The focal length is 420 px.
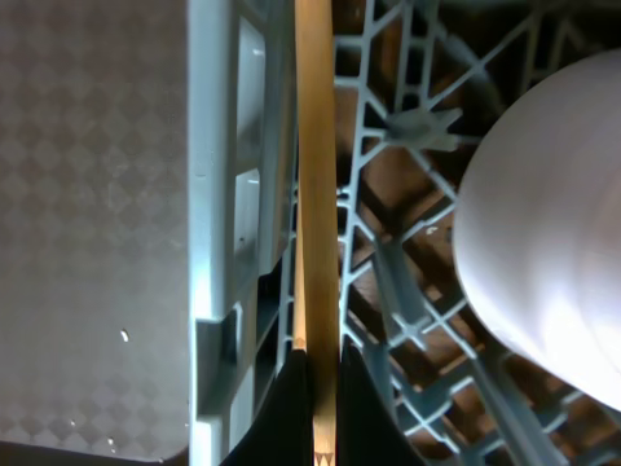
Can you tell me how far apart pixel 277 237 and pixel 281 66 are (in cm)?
6.0

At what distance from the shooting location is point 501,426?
0.525 ft

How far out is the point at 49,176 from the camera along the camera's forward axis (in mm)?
209

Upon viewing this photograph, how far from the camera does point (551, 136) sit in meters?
0.113

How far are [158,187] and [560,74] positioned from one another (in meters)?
0.173

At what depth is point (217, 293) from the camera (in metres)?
0.110

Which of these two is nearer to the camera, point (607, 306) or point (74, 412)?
point (607, 306)

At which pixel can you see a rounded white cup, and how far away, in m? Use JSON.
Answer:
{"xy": [606, 233], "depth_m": 0.101}

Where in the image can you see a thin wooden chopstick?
[318,194]

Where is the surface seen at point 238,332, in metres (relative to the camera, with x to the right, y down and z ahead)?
(-0.023, 0.031, 0.133)

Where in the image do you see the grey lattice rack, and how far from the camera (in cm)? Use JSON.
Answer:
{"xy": [216, 194], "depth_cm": 10.3}

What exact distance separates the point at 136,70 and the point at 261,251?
112mm

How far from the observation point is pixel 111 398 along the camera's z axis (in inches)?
9.33

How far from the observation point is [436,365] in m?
0.214

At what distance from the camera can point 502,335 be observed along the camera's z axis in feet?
0.473

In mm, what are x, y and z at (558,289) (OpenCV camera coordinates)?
(64, 15, 107)

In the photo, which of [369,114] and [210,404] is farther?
[369,114]

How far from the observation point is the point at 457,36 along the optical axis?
0.168 meters

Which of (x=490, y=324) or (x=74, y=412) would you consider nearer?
(x=490, y=324)

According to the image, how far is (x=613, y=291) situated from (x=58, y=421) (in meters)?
0.280
